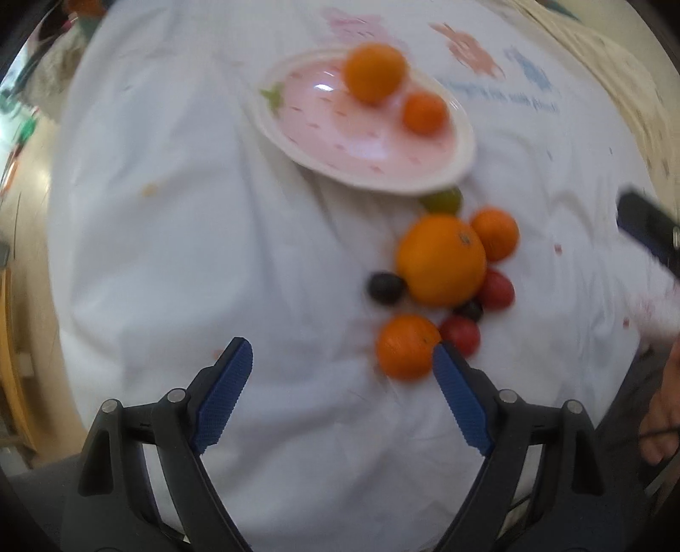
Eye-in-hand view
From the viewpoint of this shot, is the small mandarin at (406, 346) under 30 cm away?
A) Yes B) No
A
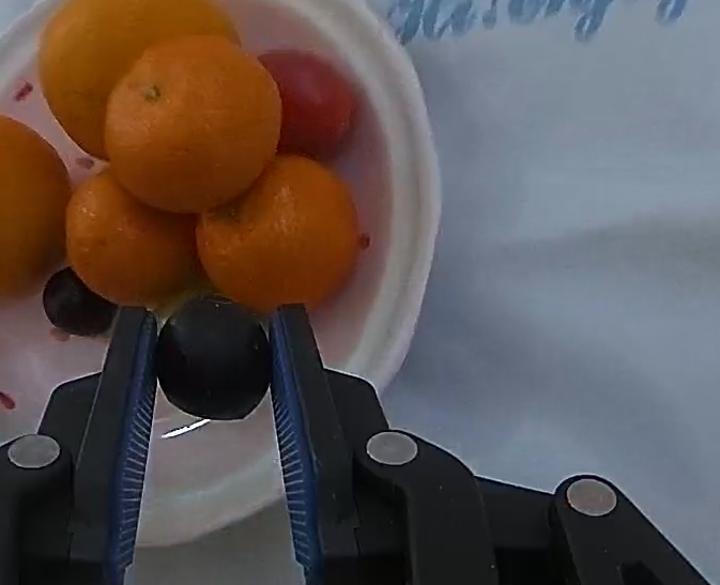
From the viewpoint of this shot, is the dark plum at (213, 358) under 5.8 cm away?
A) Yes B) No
B
